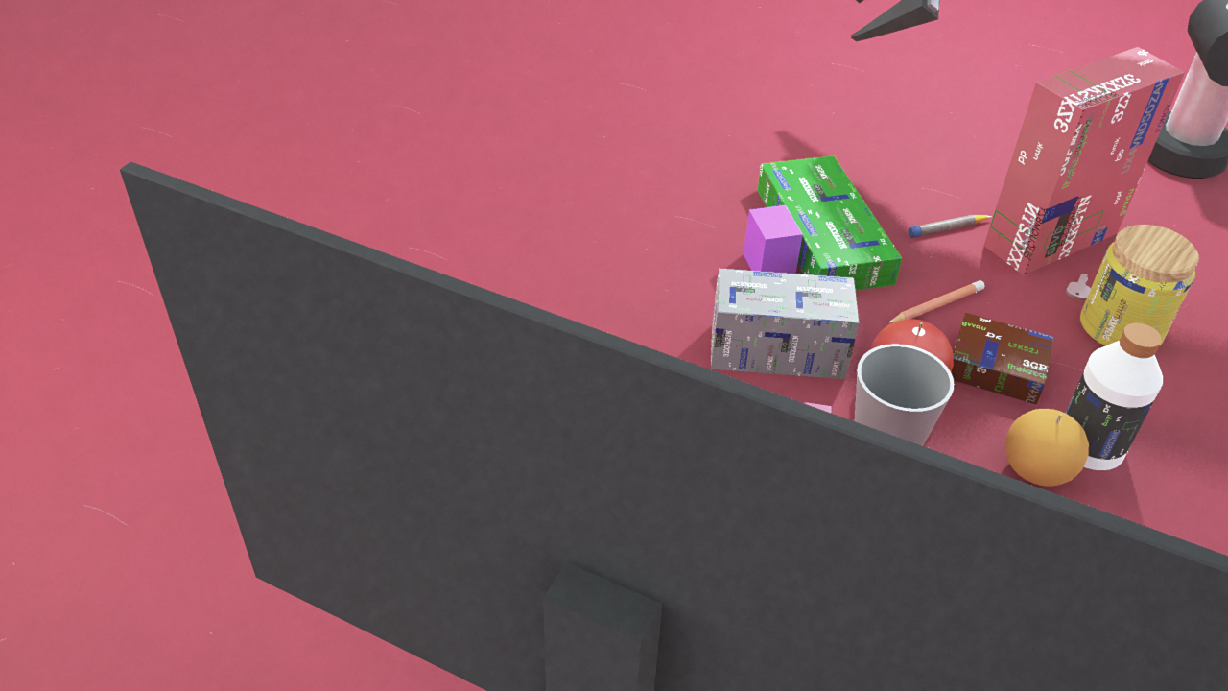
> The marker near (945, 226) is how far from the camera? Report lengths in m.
Around 1.251 m.
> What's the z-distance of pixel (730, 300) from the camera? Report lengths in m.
Around 1.046 m.
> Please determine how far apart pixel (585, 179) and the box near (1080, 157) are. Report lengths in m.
Around 0.542 m.
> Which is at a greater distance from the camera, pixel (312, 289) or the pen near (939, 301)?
The pen near (939, 301).
